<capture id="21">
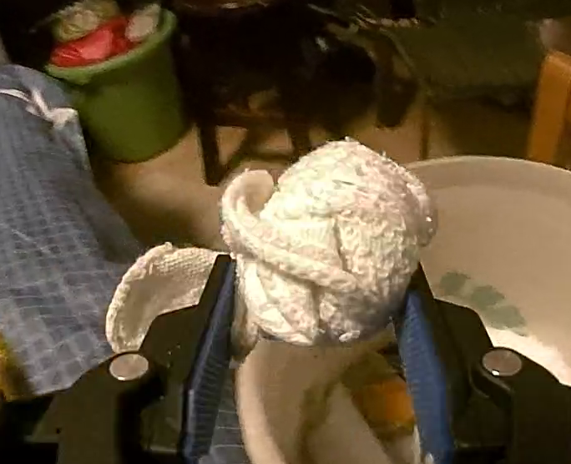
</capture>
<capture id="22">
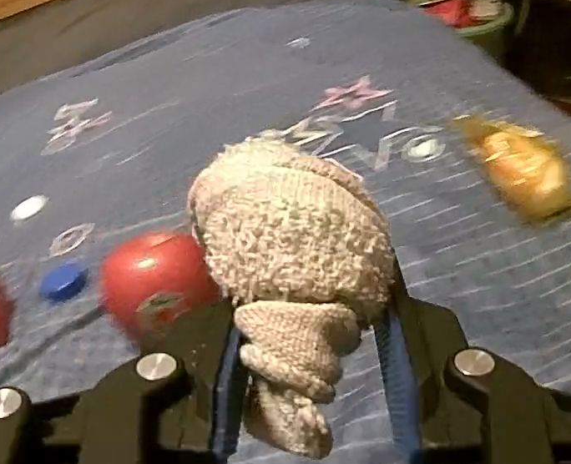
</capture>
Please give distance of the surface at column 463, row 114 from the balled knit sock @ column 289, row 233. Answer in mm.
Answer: 376
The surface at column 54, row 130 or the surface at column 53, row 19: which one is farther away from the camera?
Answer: surface at column 53, row 19
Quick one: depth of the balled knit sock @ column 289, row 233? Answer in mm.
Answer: 100
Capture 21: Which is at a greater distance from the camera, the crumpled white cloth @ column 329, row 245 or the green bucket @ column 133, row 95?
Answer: green bucket
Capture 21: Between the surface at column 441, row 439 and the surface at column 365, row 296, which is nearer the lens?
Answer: surface at column 441, row 439
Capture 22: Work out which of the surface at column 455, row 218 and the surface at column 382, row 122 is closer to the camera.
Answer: surface at column 455, row 218
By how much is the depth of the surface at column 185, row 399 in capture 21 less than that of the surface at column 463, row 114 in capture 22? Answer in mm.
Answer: 347
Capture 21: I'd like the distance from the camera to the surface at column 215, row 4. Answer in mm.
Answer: 845
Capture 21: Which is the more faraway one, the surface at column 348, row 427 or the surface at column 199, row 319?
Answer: surface at column 348, row 427
